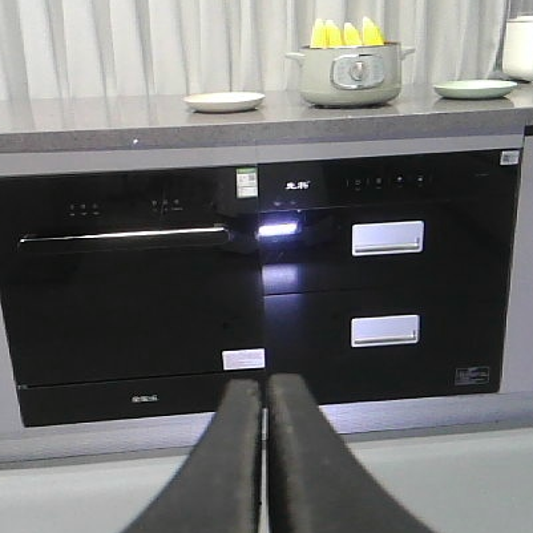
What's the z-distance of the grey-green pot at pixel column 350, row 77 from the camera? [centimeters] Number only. 147.4
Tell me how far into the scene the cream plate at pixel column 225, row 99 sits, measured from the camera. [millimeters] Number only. 1665
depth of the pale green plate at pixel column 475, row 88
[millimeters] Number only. 1575
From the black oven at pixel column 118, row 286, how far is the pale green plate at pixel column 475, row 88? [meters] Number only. 0.958
